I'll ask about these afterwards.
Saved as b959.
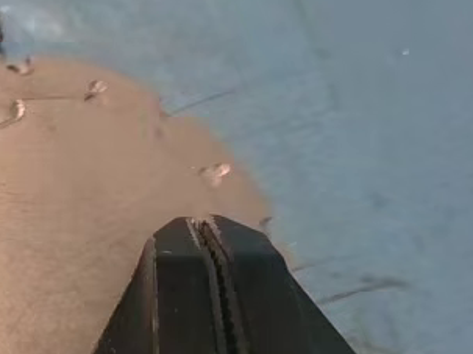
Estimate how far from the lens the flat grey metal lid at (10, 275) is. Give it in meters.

Roughly 0.094 metres.

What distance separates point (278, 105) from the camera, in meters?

Roughly 0.204 metres.

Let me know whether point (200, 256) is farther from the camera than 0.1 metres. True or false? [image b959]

False.

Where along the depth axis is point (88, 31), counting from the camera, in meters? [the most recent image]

Roughly 0.196 metres.

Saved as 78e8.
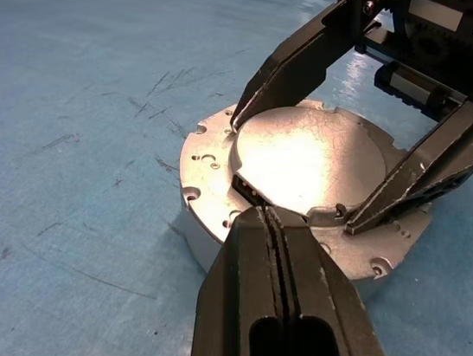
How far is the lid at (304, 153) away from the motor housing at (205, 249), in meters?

Roughly 0.049 metres.

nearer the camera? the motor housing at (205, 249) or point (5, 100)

The motor housing at (205, 249).

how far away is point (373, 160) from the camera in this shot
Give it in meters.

Roughly 0.124 metres.

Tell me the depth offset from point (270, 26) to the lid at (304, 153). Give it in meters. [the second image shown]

Roughly -0.264 metres.

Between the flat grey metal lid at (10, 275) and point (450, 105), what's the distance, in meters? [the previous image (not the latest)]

Roughly 0.175 metres.

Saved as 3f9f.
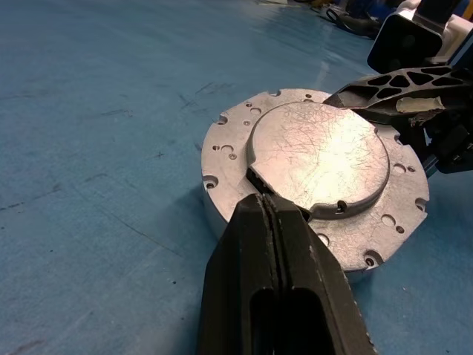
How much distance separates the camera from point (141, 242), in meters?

Roughly 0.117 metres.

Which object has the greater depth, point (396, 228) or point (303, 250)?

Point (396, 228).

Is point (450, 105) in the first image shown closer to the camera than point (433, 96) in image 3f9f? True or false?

False.

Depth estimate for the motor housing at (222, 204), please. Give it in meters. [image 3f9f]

Roughly 0.105 metres.

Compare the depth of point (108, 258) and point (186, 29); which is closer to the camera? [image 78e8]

Point (108, 258).

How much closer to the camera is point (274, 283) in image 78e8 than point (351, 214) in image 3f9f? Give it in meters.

0.035 metres.

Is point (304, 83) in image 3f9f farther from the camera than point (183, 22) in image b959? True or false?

True.

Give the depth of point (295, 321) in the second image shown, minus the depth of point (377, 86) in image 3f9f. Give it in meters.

-0.074 metres.

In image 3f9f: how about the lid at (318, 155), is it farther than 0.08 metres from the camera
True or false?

True.

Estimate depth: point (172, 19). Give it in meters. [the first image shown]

Roughly 0.208 metres.

